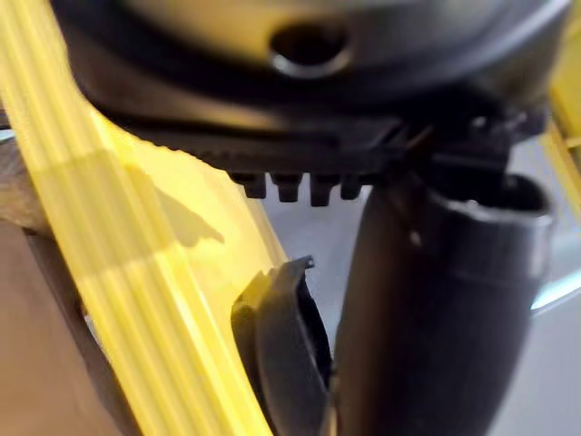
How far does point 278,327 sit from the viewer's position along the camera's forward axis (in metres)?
0.165

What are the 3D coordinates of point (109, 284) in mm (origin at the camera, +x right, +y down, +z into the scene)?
(-92, 24, 129)

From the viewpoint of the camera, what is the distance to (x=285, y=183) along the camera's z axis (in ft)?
0.376

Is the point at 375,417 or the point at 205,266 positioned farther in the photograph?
the point at 205,266

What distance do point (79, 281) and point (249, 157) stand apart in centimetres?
12.4

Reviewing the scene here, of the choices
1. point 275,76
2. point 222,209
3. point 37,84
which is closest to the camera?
point 275,76

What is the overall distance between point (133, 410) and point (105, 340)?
3.8cm

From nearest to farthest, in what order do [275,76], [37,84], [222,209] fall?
[275,76]
[37,84]
[222,209]

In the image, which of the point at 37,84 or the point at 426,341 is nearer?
the point at 426,341

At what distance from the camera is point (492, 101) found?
0.149 feet

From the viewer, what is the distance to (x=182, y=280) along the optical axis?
0.139 meters

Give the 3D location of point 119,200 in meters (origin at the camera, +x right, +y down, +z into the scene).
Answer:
(-0.087, -0.016, 0.128)

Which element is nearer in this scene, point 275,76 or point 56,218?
point 275,76

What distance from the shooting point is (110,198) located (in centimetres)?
12.8

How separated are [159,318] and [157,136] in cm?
10.4

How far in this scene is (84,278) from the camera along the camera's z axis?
12.9cm

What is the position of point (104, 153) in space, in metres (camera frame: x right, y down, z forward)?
(-0.094, -0.038, 0.128)

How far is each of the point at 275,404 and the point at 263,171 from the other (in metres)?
0.137

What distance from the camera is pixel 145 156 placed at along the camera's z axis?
0.157 meters

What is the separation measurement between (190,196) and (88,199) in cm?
8.1

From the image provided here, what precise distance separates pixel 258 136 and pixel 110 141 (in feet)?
0.400

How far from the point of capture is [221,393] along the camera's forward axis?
0.135m

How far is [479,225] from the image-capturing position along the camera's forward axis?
0.132ft
